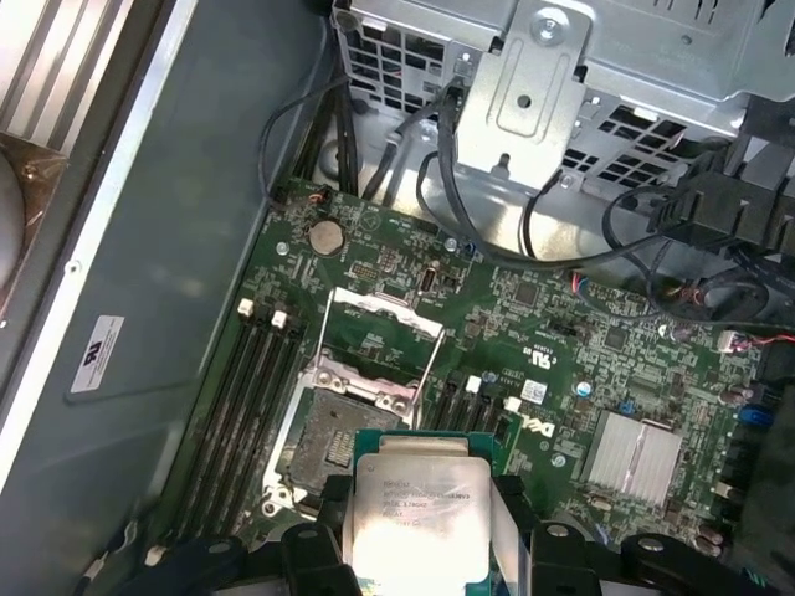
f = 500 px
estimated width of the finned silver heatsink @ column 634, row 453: 1.9 inches
